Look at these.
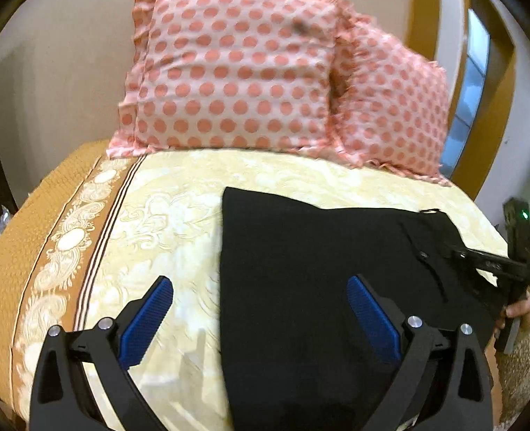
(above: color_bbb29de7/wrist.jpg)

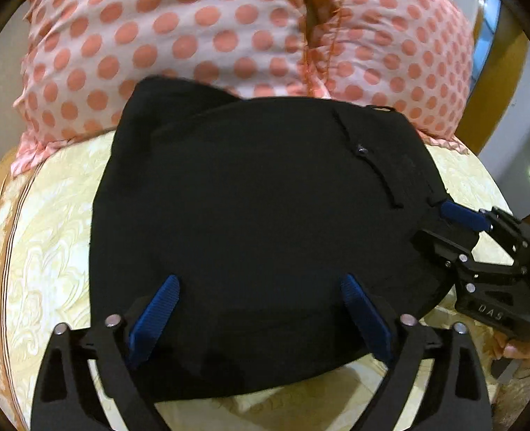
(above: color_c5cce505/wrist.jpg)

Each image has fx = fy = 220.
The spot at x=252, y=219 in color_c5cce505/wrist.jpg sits 5.1 in from the camera.
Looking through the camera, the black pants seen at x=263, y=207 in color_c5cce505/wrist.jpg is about 5.3 in away.
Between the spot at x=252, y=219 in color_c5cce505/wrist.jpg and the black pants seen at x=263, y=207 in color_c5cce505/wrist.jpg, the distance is 0.4 in.
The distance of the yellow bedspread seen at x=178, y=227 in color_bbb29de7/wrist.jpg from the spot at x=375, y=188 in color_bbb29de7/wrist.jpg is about 13.8 in.
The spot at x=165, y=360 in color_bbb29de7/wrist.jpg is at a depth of 4.6 in.
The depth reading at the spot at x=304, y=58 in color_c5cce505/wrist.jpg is 9.0 in.
